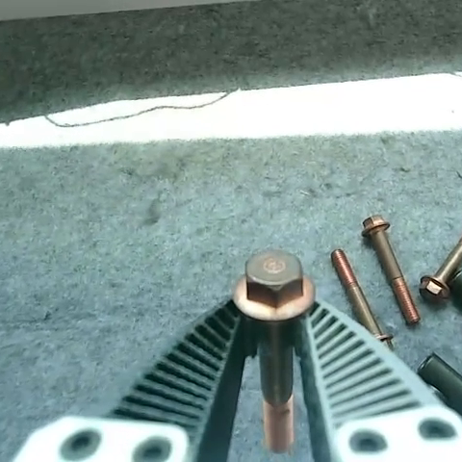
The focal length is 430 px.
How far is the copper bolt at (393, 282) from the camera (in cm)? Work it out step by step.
Actual span ~ 7.4 cm
Opposite edges: (371, 216), (406, 322)
Span in the image = sqrt((406 - 371)**2 + (322 - 216)**2) = 112 px
Depth = focal length * actual span / span in the image = 430 * 7.4 / 112 = 28.4 cm
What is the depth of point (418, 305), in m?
0.289
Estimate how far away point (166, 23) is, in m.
0.409
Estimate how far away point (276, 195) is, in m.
0.327
